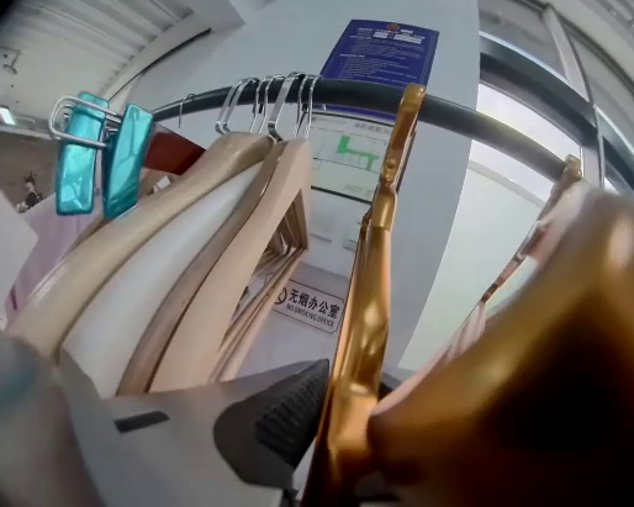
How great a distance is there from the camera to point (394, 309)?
39.8 centimetres

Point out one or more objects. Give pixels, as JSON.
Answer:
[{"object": "golden clothes hanger", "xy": [373, 263]}]

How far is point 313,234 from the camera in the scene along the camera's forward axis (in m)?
0.444

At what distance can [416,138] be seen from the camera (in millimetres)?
374

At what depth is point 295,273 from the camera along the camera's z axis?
508 mm

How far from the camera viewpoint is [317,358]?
49.7cm

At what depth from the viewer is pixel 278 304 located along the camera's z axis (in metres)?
0.530
